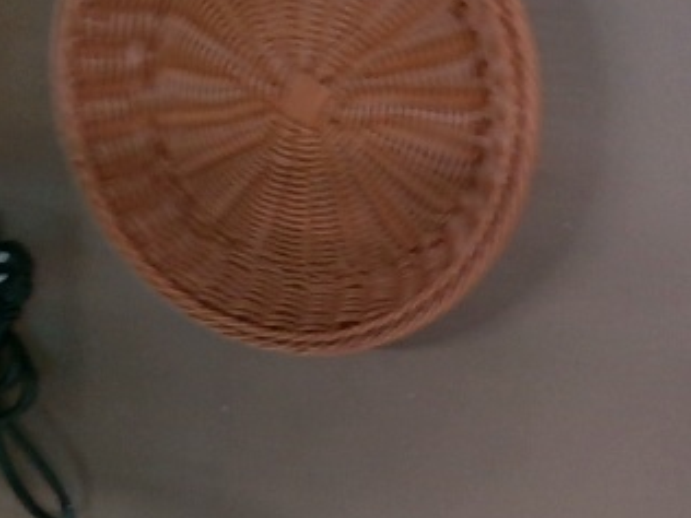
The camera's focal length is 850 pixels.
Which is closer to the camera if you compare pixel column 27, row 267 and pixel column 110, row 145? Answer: Pixel column 110, row 145
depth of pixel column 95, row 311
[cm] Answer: 64.2 centimetres
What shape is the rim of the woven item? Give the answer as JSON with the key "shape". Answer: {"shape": "round"}
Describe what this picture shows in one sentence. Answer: An empty, brown woven basket sits on a plain greyish surface, with a dark coiled cord at the left edge.
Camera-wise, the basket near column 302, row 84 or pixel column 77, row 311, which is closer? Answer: The basket near column 302, row 84
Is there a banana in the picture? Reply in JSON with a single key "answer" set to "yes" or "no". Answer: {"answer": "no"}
